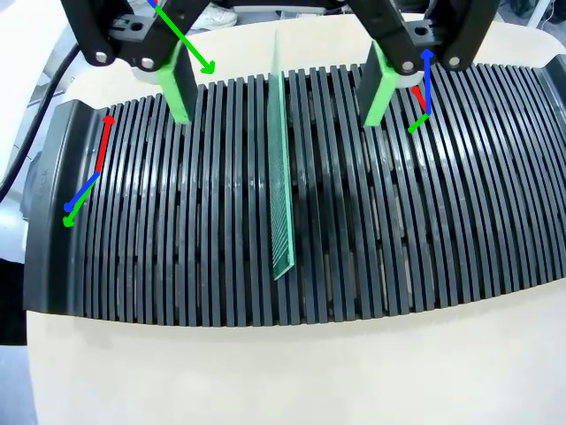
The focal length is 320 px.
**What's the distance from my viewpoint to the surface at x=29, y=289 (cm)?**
17.6

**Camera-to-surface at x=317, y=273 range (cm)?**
17.9

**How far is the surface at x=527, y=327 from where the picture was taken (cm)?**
16.6

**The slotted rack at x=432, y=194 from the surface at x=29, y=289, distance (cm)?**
29.4

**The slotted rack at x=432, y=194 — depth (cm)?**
18.4

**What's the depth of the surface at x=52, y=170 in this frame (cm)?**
20.4

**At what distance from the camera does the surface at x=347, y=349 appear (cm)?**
18.4

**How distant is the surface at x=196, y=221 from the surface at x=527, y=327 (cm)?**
24.8

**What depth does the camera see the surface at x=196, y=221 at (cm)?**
20.2

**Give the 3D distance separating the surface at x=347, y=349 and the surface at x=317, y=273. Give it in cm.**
5.7

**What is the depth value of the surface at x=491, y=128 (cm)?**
19.1

